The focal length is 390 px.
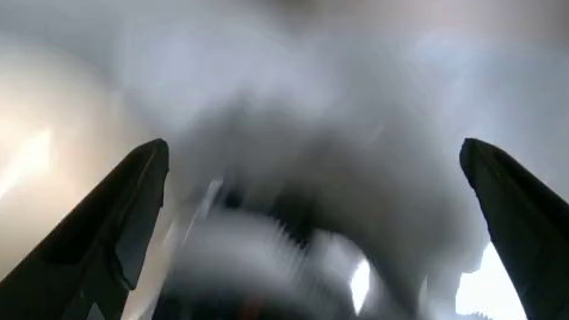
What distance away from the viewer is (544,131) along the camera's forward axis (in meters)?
0.57

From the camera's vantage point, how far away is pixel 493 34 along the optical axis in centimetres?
47.4

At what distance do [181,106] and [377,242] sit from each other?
17.90 inches

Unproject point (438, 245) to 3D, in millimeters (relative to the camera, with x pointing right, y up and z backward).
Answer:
(262, -145, -658)

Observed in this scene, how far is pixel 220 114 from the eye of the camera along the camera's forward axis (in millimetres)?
749

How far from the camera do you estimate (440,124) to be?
0.62m

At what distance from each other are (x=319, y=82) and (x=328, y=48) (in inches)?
2.35

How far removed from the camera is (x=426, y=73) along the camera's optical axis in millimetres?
612

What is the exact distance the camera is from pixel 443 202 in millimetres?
643

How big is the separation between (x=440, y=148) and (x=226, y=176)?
0.40 meters

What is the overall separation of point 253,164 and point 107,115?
1.021ft

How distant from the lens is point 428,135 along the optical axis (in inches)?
24.78

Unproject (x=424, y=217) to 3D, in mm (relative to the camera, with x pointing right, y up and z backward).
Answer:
(238, -98, -659)

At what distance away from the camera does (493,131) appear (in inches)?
23.46

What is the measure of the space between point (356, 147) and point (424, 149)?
112 millimetres

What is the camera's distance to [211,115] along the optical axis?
2.479ft

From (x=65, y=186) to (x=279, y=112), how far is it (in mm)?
426

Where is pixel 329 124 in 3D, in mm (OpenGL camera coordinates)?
(80, 62, -682)
